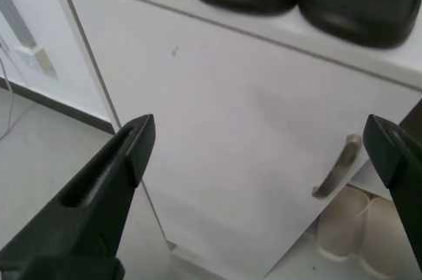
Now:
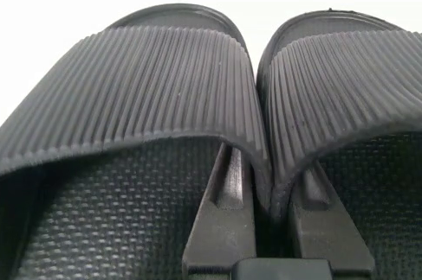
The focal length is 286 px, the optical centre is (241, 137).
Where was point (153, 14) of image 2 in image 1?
out of view
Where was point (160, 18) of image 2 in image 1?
out of view
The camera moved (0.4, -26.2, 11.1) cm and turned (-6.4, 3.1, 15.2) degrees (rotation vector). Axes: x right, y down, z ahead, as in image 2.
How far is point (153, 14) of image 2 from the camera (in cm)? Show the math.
In image 1: out of view, so can't triangulate
Depth ≈ 14.5 cm
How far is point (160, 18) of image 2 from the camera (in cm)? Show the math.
In image 1: out of view, so can't triangulate
Depth ≈ 14.6 cm
